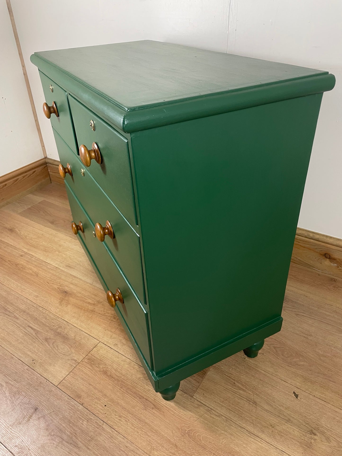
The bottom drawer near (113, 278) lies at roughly 1.54 m from the camera.
